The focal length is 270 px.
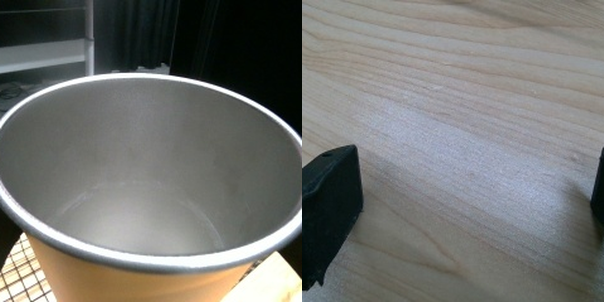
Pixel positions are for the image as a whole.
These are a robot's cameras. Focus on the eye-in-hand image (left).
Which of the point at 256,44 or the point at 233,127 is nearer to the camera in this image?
the point at 233,127

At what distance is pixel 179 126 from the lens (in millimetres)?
102

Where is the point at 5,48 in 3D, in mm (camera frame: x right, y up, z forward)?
(-821, 584, 1440)

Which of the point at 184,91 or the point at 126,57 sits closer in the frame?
the point at 184,91

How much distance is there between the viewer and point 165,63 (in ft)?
8.422

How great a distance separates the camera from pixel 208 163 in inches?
3.99

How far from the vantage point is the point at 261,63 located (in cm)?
129.8

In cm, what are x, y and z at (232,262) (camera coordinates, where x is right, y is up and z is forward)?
(1.3, -1.8, 4.6)

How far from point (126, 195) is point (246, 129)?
64mm

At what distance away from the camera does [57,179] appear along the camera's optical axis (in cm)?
9.6

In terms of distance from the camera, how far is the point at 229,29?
138.2 cm

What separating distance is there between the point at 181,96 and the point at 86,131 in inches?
1.42

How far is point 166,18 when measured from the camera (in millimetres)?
2297

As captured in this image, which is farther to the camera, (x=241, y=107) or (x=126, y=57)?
(x=126, y=57)

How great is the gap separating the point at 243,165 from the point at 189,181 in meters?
0.026

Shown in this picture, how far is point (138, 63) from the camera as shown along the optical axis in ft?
7.817

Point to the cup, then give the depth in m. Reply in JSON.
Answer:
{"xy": [151, 189], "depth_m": 0.125}

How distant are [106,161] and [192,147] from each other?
0.035m
